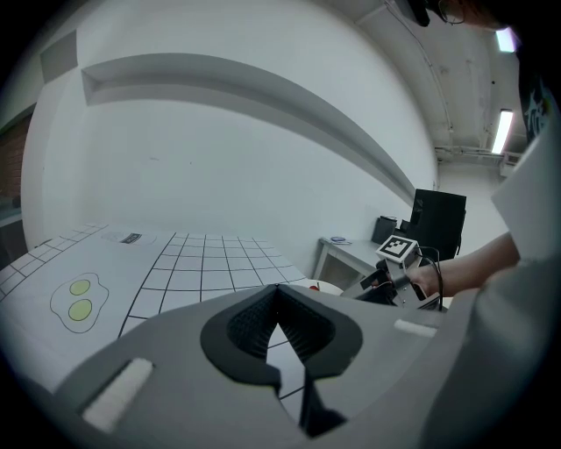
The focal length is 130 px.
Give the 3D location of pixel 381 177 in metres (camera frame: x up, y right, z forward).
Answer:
(0.422, 0.932, 1.011)

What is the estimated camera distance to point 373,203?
104.0 centimetres

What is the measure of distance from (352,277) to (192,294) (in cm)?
136.6

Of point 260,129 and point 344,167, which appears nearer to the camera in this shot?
point 260,129

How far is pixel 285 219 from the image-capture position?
0.713 m

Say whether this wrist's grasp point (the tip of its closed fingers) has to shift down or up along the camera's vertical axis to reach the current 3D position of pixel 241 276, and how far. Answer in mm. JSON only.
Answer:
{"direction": "down", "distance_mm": 74}

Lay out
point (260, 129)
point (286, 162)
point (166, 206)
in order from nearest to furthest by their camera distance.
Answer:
1. point (166, 206)
2. point (260, 129)
3. point (286, 162)

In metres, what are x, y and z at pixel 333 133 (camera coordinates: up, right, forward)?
(0.557, 0.328, 0.699)

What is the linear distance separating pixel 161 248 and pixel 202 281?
0.661 ft

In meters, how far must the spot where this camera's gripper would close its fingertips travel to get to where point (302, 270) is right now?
0.821

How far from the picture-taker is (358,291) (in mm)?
230

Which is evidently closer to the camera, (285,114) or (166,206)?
(166,206)

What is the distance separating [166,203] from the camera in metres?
0.454

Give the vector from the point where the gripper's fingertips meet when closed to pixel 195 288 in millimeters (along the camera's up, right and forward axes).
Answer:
(-74, -176, 108)

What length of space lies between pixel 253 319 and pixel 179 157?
63.3 cm

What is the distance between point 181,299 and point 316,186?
76.4 cm

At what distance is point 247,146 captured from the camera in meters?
0.539

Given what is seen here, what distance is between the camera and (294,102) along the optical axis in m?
0.526

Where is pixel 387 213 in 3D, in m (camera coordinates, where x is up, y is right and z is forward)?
(0.104, 1.137, 1.192)

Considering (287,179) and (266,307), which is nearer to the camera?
(266,307)

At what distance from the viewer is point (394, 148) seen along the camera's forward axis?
790 mm

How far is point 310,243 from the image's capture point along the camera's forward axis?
2.739 feet

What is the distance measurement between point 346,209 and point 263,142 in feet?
2.331

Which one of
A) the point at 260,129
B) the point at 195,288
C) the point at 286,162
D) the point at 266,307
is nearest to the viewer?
the point at 266,307

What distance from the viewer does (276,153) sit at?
0.599m

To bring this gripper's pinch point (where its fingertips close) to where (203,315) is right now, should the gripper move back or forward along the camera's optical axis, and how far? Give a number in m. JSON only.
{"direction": "back", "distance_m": 0.051}

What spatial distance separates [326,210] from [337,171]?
0.259 meters
